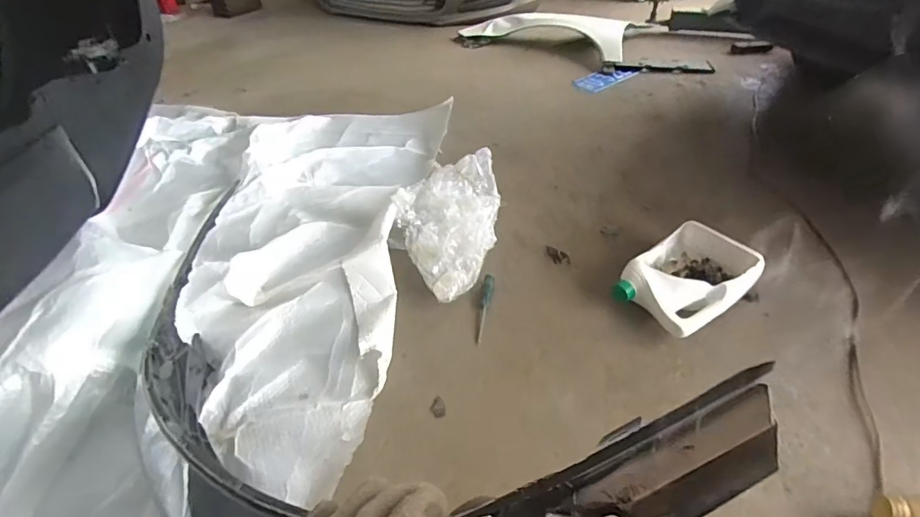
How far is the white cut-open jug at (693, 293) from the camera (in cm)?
110.1
